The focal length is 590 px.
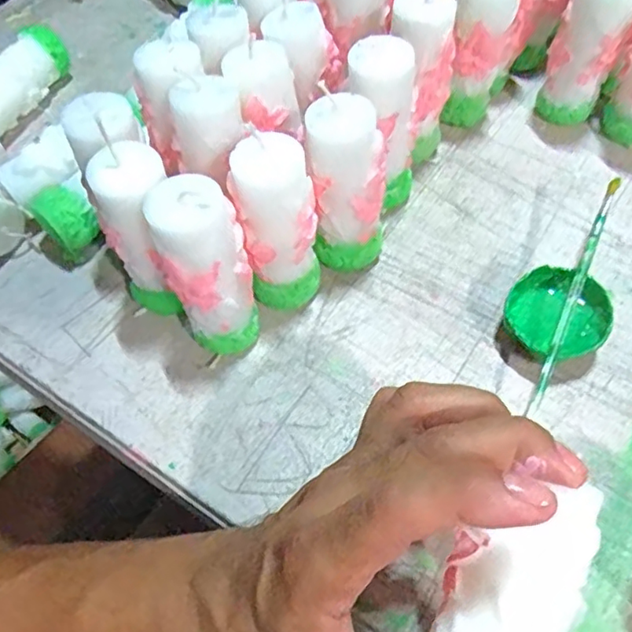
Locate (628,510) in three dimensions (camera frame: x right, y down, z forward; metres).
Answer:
(0.152, 0.095, 0.286)

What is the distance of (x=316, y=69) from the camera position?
355 mm

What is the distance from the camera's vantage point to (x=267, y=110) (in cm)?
32.9

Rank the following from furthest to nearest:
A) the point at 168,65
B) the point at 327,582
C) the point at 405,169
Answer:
the point at 405,169, the point at 168,65, the point at 327,582

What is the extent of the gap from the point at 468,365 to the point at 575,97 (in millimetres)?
220

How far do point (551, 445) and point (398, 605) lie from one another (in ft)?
0.427

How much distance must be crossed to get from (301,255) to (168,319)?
0.321 feet

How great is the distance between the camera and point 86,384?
1.130 feet

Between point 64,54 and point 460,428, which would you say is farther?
point 64,54

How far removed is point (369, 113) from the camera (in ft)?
0.988

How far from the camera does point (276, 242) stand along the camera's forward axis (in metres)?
0.311

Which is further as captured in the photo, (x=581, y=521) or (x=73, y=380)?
(x=73, y=380)

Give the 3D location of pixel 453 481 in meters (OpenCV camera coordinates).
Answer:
(0.040, 0.048, 0.169)

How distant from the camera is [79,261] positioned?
38.6 cm

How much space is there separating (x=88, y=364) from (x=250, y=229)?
13.3 centimetres

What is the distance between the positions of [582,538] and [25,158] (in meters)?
0.380

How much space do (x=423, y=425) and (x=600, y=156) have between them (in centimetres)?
30.9

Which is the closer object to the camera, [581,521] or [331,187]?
[581,521]

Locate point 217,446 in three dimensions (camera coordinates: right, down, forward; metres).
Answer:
(-0.053, 0.070, 0.317)

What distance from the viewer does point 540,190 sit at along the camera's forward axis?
0.400m

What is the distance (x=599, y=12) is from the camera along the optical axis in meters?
0.365

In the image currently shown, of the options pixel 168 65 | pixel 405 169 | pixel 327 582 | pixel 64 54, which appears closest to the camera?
pixel 327 582

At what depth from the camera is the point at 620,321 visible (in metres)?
0.343
